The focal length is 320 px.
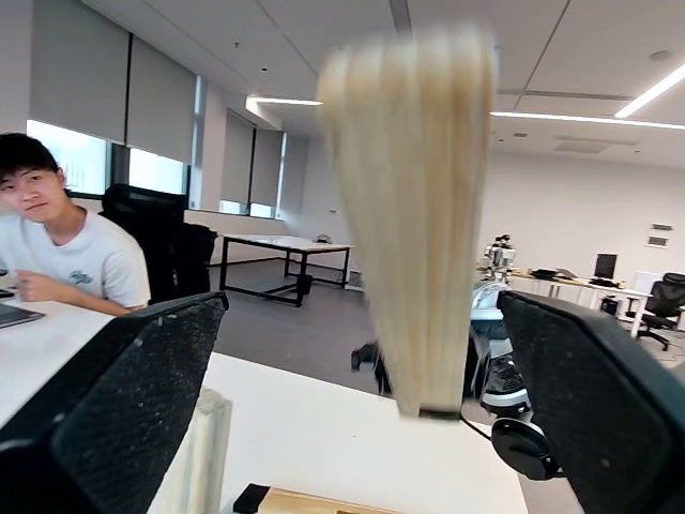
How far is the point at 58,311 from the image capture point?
841 millimetres

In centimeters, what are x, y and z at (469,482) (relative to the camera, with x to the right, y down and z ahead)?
(16.7, 29.4, 46.8)

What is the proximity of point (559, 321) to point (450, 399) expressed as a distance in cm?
8.6

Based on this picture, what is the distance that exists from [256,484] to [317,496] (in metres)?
0.080

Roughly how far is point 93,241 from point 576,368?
1.283 meters

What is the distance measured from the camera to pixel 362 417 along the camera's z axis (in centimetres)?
58.4

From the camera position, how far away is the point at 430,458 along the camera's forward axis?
19.94 inches

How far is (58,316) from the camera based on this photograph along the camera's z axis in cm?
81.4

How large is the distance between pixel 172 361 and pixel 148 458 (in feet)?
0.062

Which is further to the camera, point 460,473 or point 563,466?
point 460,473

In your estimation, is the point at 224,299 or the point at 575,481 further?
the point at 224,299

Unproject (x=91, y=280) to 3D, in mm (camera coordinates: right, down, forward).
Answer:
(-815, 6, 1011)

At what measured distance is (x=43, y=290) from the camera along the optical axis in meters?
0.885

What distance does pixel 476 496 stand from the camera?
44.6cm

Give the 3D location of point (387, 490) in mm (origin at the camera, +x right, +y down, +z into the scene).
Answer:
(46, 284, 434)

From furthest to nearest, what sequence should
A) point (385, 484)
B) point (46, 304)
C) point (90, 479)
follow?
1. point (46, 304)
2. point (385, 484)
3. point (90, 479)

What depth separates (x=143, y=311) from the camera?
0.072 meters

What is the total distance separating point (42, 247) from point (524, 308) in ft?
4.316

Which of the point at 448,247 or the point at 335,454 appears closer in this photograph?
the point at 448,247

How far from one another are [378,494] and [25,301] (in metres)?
1.036

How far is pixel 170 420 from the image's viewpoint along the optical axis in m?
0.070

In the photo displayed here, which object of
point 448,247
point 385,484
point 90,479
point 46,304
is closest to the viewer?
point 90,479

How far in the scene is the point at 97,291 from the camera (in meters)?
1.014
